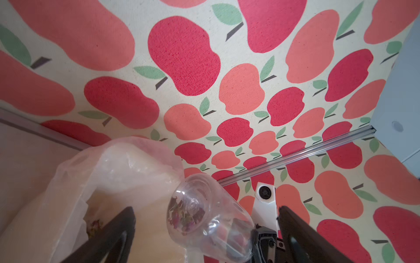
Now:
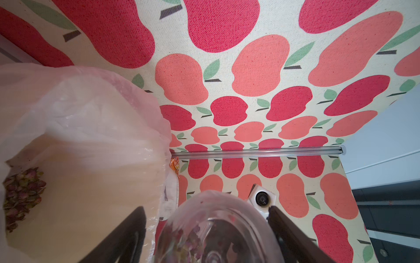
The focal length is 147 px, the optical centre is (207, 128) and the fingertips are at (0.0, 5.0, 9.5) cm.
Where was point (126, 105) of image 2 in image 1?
[143, 153]
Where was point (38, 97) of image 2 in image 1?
[94, 164]
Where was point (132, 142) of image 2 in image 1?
[155, 179]
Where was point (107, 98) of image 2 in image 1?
[130, 152]
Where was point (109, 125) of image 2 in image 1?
[134, 169]
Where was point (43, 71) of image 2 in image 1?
[94, 149]
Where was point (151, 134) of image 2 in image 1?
[166, 168]
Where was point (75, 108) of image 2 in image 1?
[113, 165]
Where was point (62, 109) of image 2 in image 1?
[106, 167]
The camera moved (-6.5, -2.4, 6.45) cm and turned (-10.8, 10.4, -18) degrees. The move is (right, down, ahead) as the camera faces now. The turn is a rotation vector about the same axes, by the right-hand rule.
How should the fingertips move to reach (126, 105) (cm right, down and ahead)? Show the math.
In image 1: (143, 153)
Lens distortion: small
Corrected for the turn = (143, 153) rotated by (10.8, -10.4, 18) degrees = (108, 99)
Parallax in x = 108 - 126 = -18 px
Pixels from centre = 108 - 207 = -99 px
Depth = (focal length × move right - pixels from centre × move ahead) / parallax = (147 × (-6.5) - (-99) × 6.45) / (-18) = (-955.5 - (-638.55)) / (-18) = -316.95 / (-18) = 17.6 cm
Right of the camera = (x - centre x) × depth / focal length = (126 - 207) × 17.6 / 147 = -9.7 cm
Down from the camera = (y - centre y) × depth / focal length = (105 - 128) × 17.6 / 147 = -2.8 cm
Offset = (right, down, depth) - fingertips = (-9.7, -2.8, 17.6) - (0.0, 5.0, 9.5) = (-9.7, -7.8, 8.1) cm
Would the fingertips close on that exact spot? no
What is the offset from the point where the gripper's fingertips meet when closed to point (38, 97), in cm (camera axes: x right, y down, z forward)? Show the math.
In image 1: (94, 164)
Lens distortion: small
Corrected for the turn = (94, 164) rotated by (10.8, -10.4, 18) degrees = (43, 92)
Parallax in x = 43 - 38 = 5 px, too small to triangulate
Depth by eye ≈ 9.8 cm
Right of the camera = (x - centre x) × depth / focal length = (38 - 207) × 9.8 / 147 = -11.3 cm
Down from the camera = (y - centre y) × depth / focal length = (97 - 128) × 9.8 / 147 = -2.1 cm
Offset = (right, down, depth) - fingertips = (-11.3, -2.1, 9.8) - (0.0, 5.0, 9.5) = (-11.3, -7.1, 0.3) cm
Would the fingertips close on that exact spot? no
